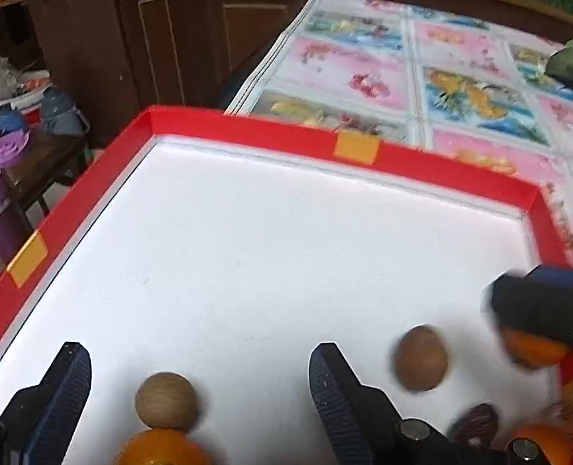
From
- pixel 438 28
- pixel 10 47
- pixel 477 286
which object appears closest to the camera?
pixel 477 286

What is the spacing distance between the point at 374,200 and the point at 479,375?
0.12m

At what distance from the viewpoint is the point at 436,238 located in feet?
0.72

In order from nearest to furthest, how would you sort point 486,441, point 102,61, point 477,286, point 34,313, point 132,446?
point 132,446 → point 486,441 → point 34,313 → point 477,286 → point 102,61

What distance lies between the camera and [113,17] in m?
1.17

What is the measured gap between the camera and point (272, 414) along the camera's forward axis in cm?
14.4

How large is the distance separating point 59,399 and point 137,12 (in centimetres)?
144.2

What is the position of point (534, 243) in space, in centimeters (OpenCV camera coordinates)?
(15.3, 0.6, 21.6)

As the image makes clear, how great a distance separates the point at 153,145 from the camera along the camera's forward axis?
0.840ft

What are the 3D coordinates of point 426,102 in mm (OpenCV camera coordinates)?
(133, -118, 351)

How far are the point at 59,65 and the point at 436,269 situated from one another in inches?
64.72

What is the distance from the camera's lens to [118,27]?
119.5 centimetres

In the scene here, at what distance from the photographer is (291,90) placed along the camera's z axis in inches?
13.29

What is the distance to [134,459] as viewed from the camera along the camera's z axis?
10.1cm

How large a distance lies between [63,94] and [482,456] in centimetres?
165.5

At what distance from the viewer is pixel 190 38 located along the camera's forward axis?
135.1 cm

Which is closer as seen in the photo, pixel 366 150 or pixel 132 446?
pixel 132 446

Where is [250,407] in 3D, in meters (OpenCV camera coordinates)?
(-0.012, 0.066, 0.145)

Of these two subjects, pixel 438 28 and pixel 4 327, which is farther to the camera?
pixel 438 28

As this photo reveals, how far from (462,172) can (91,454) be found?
0.24 metres

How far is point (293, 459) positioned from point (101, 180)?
6.78 inches

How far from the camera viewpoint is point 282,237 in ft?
0.69

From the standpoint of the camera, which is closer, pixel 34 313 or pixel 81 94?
pixel 34 313
